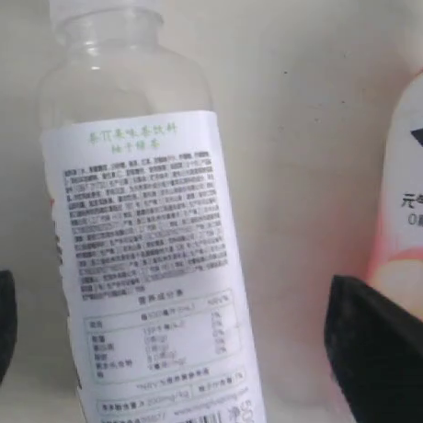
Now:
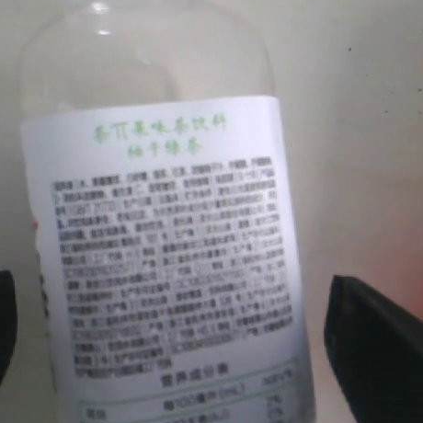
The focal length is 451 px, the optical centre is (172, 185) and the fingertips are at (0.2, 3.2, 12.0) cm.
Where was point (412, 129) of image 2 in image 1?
[337, 132]
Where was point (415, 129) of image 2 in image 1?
[339, 132]
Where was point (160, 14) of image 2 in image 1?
[137, 54]
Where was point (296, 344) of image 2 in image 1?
[230, 278]
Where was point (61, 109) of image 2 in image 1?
[66, 123]
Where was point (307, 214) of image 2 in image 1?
[254, 200]
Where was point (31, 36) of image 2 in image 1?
[43, 73]
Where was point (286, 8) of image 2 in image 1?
[233, 44]
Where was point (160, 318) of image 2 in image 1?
[136, 258]
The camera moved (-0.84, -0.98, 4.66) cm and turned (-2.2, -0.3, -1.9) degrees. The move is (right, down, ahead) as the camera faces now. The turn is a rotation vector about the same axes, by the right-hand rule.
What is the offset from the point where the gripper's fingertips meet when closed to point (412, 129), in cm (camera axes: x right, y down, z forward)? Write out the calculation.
Match in image 1: (337, 132)
Lens distortion: small
With the camera's turn undone = (337, 132) rotated by (2.2, 0.3, 1.9) degrees = (342, 120)
Disparity in x = 342 - 412 = -70 px
Pixels from centre = 342 - 172 = 170 px
Depth = (focal length * move right - pixels from centre * move ahead) / disparity = (451 * (-0.84) - 170 * 4.66) / (-70) = (-378.84 - 792.2) / (-70) = -1171.04 / (-70) = 16.7 cm
Right of the camera = (x - centre x) * depth / focal length = (412 - 172) * 16.7 / 451 = 8.9 cm
Down from the camera = (y - centre y) * depth / focal length = (129 - 185) * 16.7 / 451 = -2.1 cm
Offset = (right, down, depth) - fingertips = (8.9, -2.1, 16.7) - (0.2, 3.2, 12.0) = (8.7, -5.3, 4.7) cm
Between the fingers? no
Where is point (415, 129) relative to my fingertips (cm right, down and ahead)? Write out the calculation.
Match in image 1: (339, 132)
Lens distortion: small
With the camera's turn undone = (339, 132) rotated by (2.2, 0.3, 1.9) degrees = (345, 120)
Disparity in x = 345 - 415 = -70 px
Pixels from centre = 345 - 172 = 173 px
Depth = (focal length * move right - pixels from centre * move ahead) / disparity = (451 * (-0.84) - 173 * 4.66) / (-70) = (-378.84 - 806.18) / (-70) = -1185.02 / (-70) = 16.9 cm
Right of the camera = (x - centre x) * depth / focal length = (415 - 172) * 16.9 / 451 = 9.1 cm
Down from the camera = (y - centre y) * depth / focal length = (129 - 185) * 16.9 / 451 = -2.1 cm
Offset = (right, down, depth) - fingertips = (9.1, -2.1, 16.9) - (0.2, 3.2, 12.0) = (8.9, -5.3, 4.9) cm
Between the fingers? no
